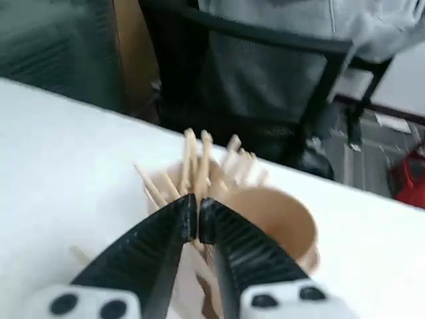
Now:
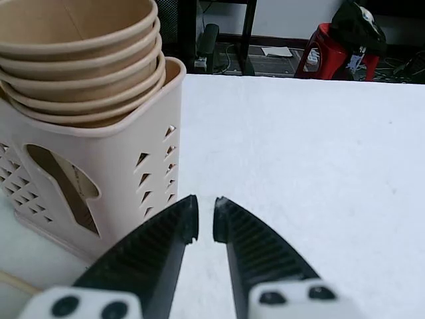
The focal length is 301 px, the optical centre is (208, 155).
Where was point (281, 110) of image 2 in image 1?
[383, 236]
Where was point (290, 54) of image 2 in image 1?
[408, 130]
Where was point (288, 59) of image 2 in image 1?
[404, 135]
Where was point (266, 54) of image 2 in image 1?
[380, 123]
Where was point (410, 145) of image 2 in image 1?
out of view
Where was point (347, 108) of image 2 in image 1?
out of view
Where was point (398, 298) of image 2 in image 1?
out of view
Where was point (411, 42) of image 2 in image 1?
out of view
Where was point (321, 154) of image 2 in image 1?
[411, 297]
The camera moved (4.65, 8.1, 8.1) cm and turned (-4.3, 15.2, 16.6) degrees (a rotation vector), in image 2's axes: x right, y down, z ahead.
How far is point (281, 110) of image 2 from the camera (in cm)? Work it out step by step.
Same point in image 1: (383, 236)
Lens distortion: small
With the camera's turn undone = (383, 236) rotated by (4.3, -15.2, -16.6) degrees = (298, 169)
Disparity in y = 169 - 110 = 59 px
Pixels from centre = 169 - 155 = 14 px
Depth = (focal length * move down - pixels from centre * move ahead) / disparity = (301 * 8.1 - 14 * 8.1) / 59 = (2438.1 - 113.4) / 59 = 2324.7 / 59 = 39.4 cm
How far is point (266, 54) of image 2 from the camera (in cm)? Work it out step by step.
Same point in image 1: (380, 123)
Lens distortion: small
With the camera's turn undone = (380, 123) rotated by (4.3, -15.2, -16.6) degrees = (271, 71)
Disparity in y = 71 - 54 = 17 px
Pixels from centre = 71 - 155 = -84 px
Depth = (focal length * move down - pixels from centre * move ahead) / disparity = (301 * 8.1 - (-84) * 8.1) / 17 = (2438.1 - (-680.4)) / 17 = 3118.5 / 17 = 183.4 cm
